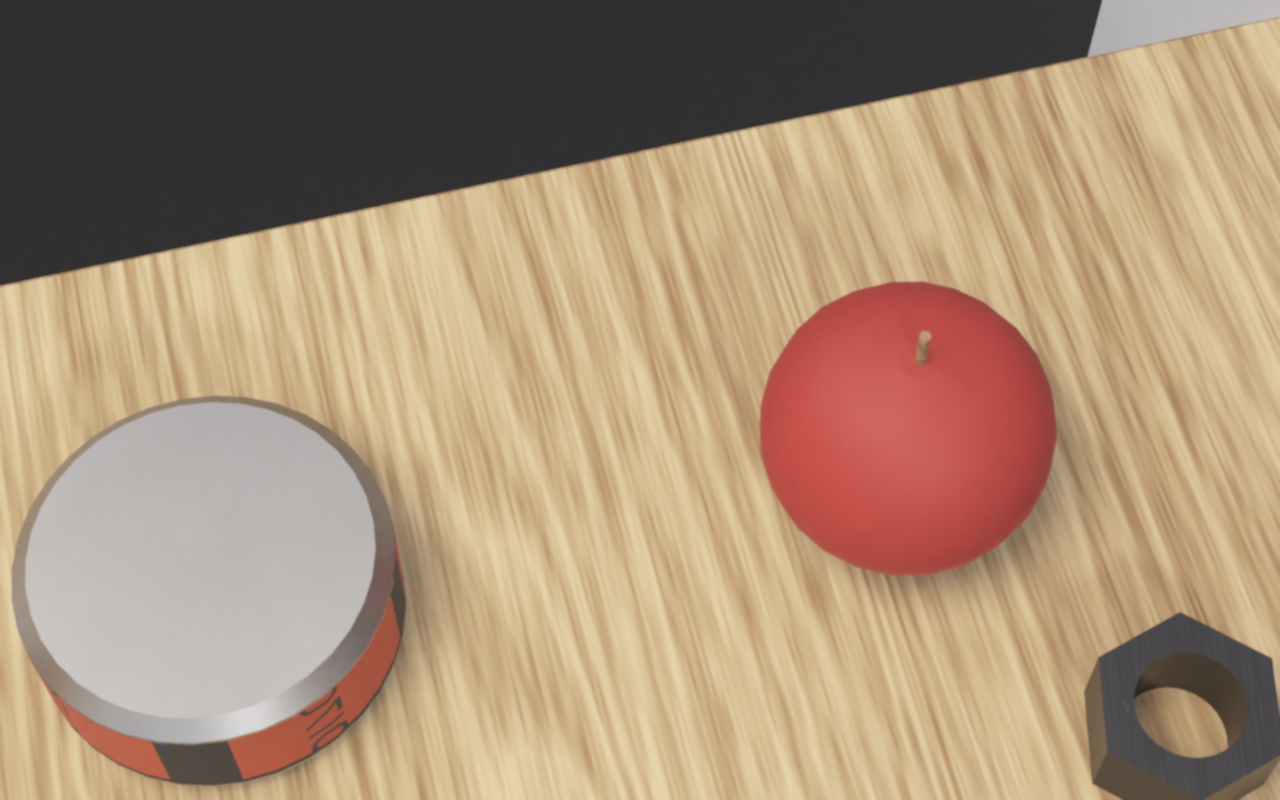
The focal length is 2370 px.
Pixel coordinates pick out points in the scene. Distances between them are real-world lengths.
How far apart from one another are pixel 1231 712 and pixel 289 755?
211mm

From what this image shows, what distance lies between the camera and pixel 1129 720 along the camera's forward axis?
0.519m

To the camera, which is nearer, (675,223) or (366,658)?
(366,658)

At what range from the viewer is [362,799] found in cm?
53.2

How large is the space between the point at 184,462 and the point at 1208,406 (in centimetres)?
24.6

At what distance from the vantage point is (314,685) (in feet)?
1.673

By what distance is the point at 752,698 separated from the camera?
54.4cm

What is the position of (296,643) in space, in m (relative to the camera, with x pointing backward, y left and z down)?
(-0.513, 0.074, 0.053)

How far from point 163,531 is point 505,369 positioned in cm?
10.1

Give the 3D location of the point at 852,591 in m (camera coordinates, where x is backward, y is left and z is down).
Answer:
(-0.557, -0.050, 0.045)

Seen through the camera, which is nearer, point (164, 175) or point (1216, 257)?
point (1216, 257)

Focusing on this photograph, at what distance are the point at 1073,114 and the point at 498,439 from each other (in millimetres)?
177

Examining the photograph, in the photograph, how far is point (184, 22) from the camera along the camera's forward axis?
0.910 meters

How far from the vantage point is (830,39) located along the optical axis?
1.024 metres

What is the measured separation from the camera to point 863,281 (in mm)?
598

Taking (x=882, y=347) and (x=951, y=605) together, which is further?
(x=951, y=605)

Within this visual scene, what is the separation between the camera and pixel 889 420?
51.1cm
